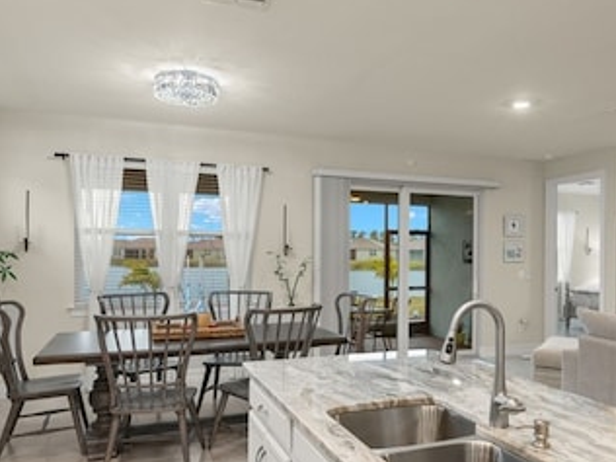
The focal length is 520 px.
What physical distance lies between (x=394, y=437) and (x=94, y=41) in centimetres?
299

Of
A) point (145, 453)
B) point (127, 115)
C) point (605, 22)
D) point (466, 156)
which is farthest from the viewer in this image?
point (466, 156)

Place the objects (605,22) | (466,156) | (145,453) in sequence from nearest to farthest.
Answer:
(605,22) < (145,453) < (466,156)

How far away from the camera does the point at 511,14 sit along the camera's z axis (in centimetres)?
285

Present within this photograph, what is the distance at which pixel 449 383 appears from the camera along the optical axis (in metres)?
2.01

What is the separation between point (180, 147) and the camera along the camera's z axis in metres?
5.56

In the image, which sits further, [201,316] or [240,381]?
[201,316]

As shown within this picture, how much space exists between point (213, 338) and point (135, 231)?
2.06 m

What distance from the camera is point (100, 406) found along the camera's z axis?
12.5ft

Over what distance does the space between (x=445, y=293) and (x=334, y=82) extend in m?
3.87

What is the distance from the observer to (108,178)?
5.32 meters

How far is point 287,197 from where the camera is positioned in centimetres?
589

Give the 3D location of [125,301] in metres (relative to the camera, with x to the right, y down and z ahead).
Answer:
(-1.75, 0.70, 5.25)

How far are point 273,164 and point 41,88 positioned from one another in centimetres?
226

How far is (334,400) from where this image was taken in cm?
180

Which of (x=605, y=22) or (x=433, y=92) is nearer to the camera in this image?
(x=605, y=22)

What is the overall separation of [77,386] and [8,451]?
751 mm

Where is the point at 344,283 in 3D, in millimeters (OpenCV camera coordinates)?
(438, 620, 5969)

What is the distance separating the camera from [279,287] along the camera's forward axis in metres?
5.81

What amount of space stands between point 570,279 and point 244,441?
203 inches

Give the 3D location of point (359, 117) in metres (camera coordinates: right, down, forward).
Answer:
(0.52, -1.07, 5.09)

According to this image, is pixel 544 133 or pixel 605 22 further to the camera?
pixel 544 133

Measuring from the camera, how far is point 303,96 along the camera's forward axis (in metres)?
4.43
